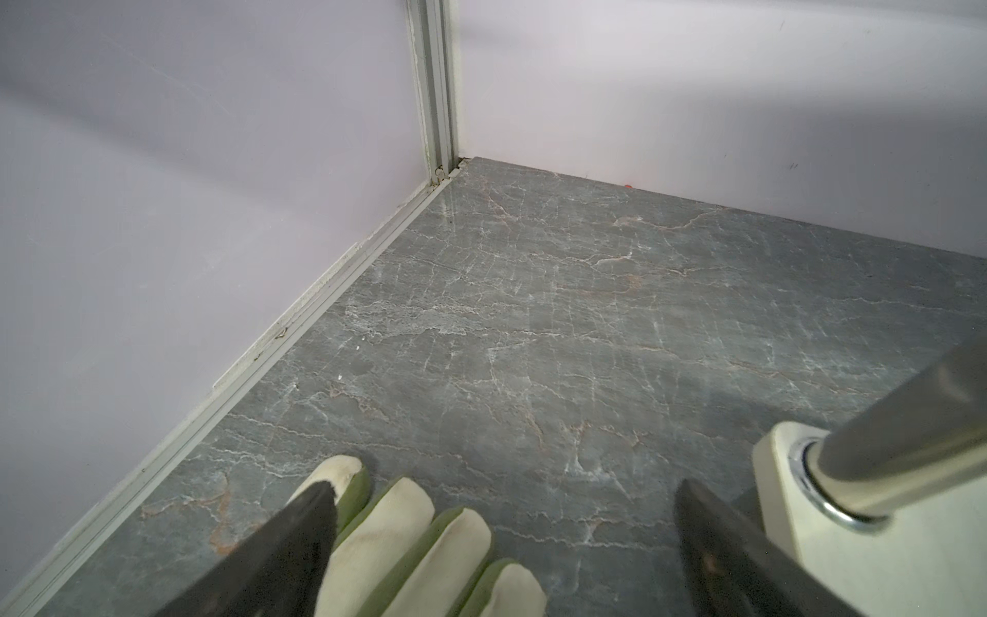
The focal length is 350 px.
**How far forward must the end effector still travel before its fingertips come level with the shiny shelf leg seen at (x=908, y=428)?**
0.9 cm.

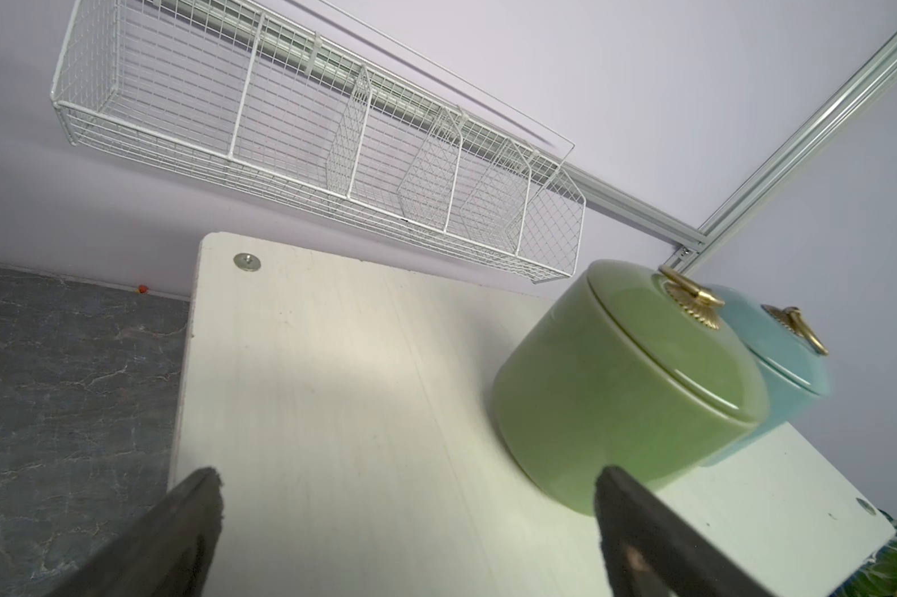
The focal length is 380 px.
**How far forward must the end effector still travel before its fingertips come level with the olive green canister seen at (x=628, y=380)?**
4.0 cm.

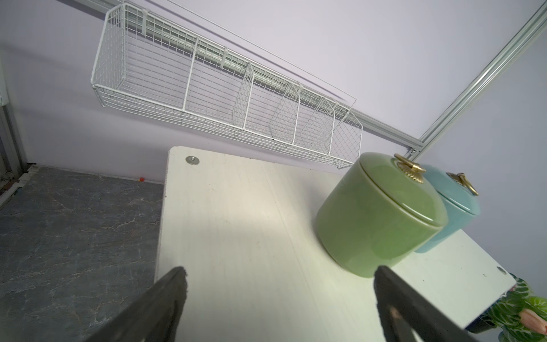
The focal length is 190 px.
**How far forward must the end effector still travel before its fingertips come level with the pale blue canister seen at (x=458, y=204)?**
9.3 cm.

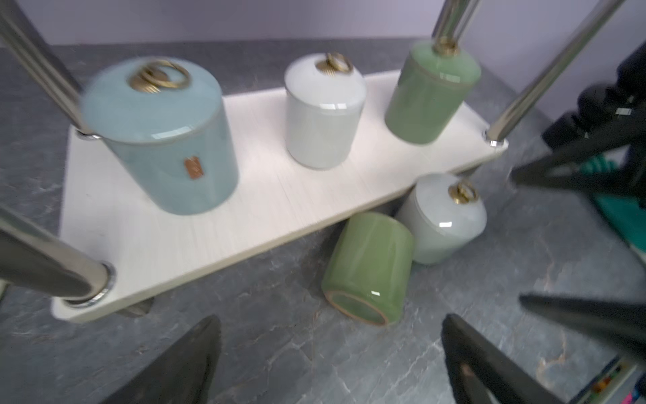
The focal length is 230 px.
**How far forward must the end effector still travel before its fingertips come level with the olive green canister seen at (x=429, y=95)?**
20.1 cm.

